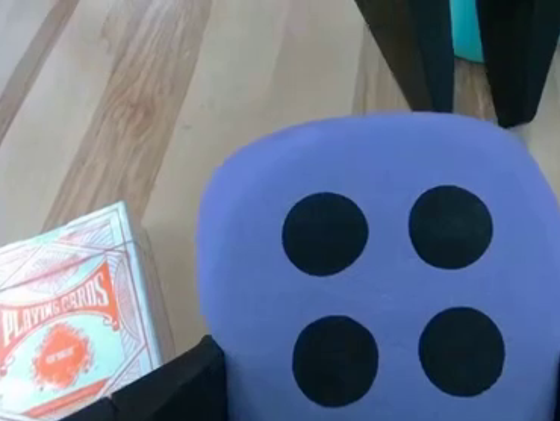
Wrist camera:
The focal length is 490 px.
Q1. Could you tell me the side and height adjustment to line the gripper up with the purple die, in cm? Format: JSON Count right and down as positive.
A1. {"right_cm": -0.3, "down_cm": -2.1}

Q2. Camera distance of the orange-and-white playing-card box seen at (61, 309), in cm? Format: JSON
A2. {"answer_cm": 18.0}

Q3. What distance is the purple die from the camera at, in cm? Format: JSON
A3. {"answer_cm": 9.7}

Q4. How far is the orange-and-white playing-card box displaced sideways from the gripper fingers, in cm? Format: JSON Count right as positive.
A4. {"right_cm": -11.6}

